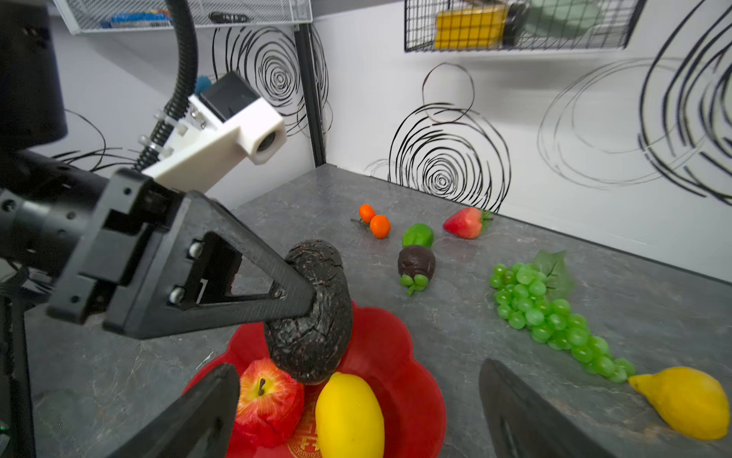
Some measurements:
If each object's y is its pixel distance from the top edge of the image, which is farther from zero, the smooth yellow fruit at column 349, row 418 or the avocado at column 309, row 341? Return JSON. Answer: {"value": "the smooth yellow fruit"}
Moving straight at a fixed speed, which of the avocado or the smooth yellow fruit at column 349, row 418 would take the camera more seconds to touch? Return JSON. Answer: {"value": "the smooth yellow fruit"}
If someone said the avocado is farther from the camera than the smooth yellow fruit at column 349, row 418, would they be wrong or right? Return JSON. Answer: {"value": "wrong"}
